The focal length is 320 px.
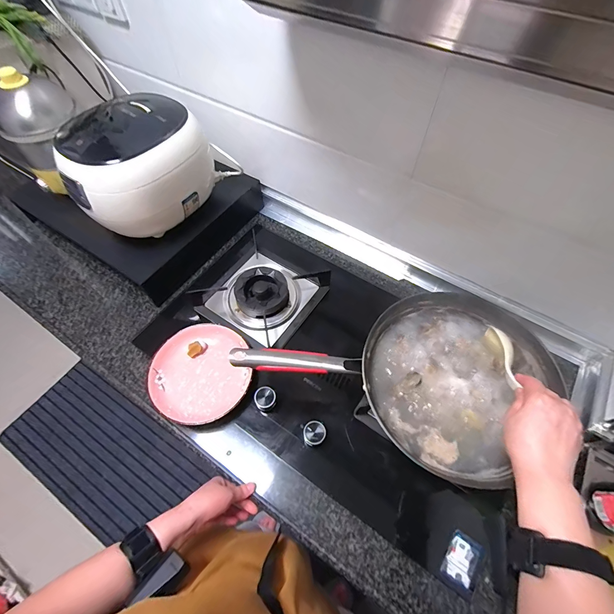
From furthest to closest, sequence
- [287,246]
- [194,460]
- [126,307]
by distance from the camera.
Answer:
1. [194,460]
2. [287,246]
3. [126,307]

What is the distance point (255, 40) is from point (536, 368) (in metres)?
1.077

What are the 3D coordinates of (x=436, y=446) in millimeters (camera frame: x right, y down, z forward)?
(195, 210, 485)

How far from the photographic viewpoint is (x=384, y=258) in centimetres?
82.0

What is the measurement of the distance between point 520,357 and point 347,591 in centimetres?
111.2

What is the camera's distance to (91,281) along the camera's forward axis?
0.803m

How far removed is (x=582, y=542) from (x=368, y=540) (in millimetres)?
330

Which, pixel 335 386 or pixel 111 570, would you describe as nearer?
pixel 111 570

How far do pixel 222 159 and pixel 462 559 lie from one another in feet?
3.010

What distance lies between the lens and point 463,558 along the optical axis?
1.652 ft

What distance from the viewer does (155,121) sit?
0.626m

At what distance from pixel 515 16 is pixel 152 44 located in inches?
31.75

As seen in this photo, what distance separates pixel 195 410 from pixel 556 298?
827 millimetres

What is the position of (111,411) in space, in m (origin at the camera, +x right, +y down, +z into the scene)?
(-0.909, 0.485, 1.494)

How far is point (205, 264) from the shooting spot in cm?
83.5

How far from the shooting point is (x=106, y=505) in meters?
1.335

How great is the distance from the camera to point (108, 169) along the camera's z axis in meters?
0.574

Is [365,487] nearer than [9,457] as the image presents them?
Yes

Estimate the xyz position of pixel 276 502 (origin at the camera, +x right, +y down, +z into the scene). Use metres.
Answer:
(-0.052, 0.337, 0.556)

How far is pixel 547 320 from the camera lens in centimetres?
69.2

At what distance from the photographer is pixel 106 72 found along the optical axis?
0.880 m

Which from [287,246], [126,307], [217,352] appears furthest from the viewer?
[287,246]

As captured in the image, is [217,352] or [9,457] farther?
[9,457]
